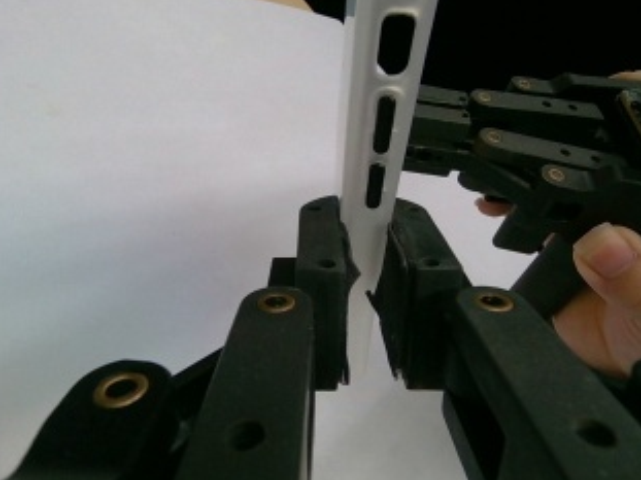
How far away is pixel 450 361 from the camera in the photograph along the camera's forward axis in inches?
3.22

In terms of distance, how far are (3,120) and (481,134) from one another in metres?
0.237

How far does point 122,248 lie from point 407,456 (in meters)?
0.195

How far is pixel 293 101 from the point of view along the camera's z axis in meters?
0.404

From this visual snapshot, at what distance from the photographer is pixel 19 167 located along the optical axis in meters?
0.225

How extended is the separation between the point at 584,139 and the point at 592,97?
20 millimetres

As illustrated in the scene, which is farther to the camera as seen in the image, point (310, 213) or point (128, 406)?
point (310, 213)

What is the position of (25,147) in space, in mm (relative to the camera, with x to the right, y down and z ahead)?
(-152, -48, 233)

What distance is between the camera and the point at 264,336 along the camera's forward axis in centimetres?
6.7

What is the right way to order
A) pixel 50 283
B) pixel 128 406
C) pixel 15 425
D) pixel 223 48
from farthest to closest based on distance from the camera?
pixel 223 48 → pixel 50 283 → pixel 15 425 → pixel 128 406

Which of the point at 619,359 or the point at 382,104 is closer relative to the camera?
the point at 382,104

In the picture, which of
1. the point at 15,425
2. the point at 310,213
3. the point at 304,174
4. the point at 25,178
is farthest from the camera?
the point at 304,174

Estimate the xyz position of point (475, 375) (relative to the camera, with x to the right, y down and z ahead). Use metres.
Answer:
(0.023, 0.021, 0.067)

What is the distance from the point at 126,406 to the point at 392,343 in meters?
0.054

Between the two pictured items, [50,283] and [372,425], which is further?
[372,425]

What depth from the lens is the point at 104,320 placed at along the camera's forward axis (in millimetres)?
206

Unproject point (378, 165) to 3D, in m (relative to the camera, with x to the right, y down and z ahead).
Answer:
(0.012, -0.015, 0.092)

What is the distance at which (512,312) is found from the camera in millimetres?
71

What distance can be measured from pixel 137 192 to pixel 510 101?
0.198m

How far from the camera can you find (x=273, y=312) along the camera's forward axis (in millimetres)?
73

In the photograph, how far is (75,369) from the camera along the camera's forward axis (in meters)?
0.188

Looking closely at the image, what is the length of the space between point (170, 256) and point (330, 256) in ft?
0.583

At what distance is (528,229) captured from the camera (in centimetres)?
15.6
